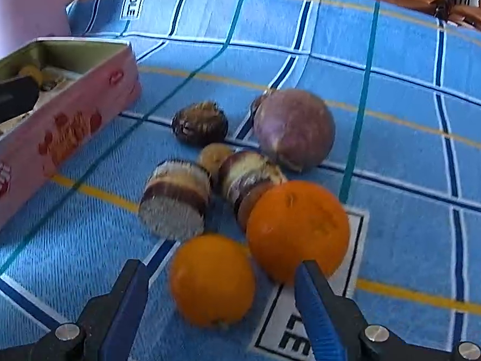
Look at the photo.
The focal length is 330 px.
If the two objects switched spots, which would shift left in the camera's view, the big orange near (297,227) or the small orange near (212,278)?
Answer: the big orange
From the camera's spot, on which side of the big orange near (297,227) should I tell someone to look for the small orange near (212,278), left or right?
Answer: left
